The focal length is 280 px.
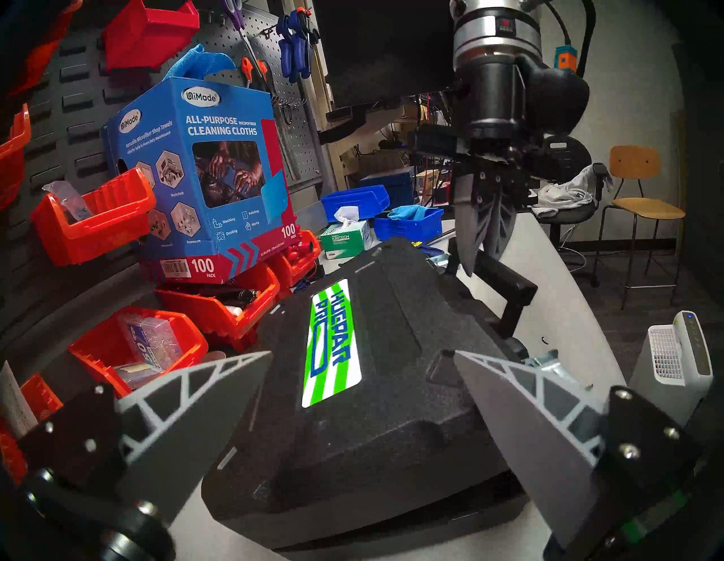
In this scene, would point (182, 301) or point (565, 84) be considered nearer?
point (565, 84)

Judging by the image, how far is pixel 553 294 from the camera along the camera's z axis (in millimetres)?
427

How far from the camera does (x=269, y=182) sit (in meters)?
0.393

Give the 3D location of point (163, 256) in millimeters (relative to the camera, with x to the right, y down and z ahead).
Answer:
(-267, -34, 343)

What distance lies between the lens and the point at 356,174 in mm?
1269

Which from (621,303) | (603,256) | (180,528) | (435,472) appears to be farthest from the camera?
(603,256)

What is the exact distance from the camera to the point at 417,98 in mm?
1078

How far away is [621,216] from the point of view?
1.943 metres

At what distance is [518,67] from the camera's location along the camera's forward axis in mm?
164

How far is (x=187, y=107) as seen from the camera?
25.9cm

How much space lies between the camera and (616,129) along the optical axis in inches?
67.66

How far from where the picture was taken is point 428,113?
1.515 m

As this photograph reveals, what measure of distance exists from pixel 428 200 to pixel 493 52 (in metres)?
0.921

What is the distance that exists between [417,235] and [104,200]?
63.7 centimetres

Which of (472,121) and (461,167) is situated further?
(461,167)

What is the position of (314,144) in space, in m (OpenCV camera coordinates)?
(-0.152, -0.444, 0.858)

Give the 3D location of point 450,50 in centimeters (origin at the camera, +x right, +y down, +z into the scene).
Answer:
(22.1, -57.9, 59.9)

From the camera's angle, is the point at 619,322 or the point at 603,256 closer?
the point at 619,322

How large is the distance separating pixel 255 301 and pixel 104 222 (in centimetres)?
20.3

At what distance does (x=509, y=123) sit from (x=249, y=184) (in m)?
0.311

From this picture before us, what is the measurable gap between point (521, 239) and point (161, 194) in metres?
0.717

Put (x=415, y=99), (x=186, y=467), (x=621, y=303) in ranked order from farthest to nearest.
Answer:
(x=621, y=303)
(x=415, y=99)
(x=186, y=467)

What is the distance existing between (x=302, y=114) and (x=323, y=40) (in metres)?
0.251
